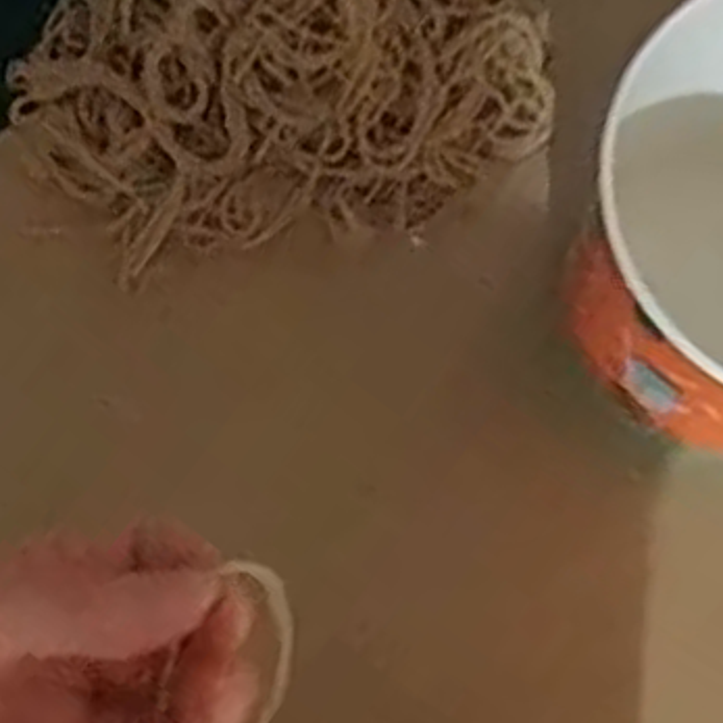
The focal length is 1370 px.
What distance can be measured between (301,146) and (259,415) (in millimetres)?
113

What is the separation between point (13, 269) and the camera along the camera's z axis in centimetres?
56.2

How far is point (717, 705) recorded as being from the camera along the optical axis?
58.6cm

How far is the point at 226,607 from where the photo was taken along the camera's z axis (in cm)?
26.1

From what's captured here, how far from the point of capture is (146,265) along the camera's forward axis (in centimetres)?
57.3

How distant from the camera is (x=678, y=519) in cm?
57.5

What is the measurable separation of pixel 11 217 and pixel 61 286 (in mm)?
35

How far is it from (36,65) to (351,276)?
0.532 feet

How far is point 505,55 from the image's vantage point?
573 millimetres

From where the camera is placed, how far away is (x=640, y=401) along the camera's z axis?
52.6 cm

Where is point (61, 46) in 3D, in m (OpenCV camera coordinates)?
(-0.128, -0.134, 0.586)

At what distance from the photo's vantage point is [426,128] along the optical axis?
22.29 inches

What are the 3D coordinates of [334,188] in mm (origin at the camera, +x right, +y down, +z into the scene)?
(-12, -71, 573)

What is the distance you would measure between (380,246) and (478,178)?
49 millimetres

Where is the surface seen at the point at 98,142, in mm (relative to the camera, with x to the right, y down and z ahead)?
(-109, -91, 569)

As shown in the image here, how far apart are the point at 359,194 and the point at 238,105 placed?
6.2 cm

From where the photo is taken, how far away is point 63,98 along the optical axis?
572mm

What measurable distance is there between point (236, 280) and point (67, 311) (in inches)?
2.84
